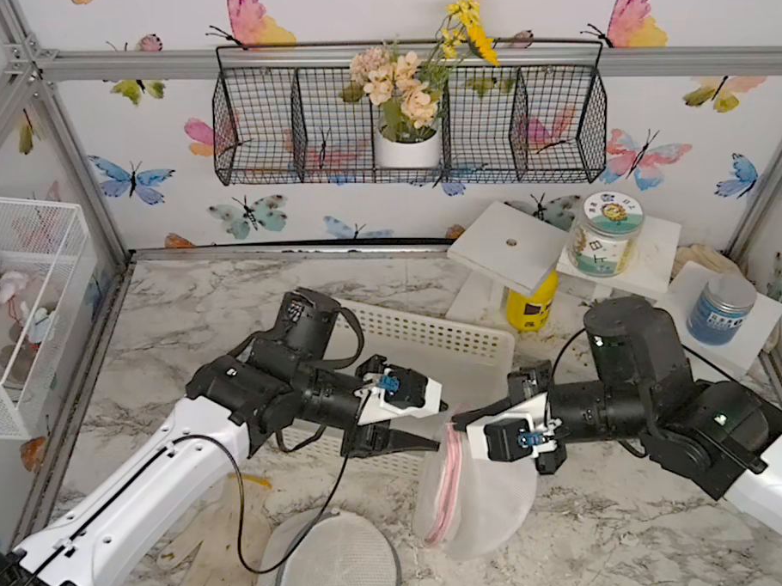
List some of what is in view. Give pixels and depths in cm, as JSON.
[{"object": "white mesh laundry bag", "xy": [339, 580], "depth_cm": 80.8}, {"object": "blue granule jar", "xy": [719, 309], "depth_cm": 85.3}, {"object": "white pot with flowers", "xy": [400, 89], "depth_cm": 82.5}, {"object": "green lidded glass jar", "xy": [602, 244], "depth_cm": 84.5}]
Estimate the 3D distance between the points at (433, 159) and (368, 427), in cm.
46.2
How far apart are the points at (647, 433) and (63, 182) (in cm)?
99.1
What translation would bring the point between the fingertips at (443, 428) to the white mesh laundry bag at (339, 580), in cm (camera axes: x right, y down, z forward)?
-12.3, 20.8, 10.4
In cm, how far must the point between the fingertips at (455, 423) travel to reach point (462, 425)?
1.7
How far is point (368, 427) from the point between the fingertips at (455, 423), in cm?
9.1
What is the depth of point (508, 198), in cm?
121.2
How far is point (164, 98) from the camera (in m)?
1.027
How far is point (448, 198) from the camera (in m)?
1.202
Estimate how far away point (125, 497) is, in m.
0.467
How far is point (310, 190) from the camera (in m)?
1.222
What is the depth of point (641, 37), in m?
0.961
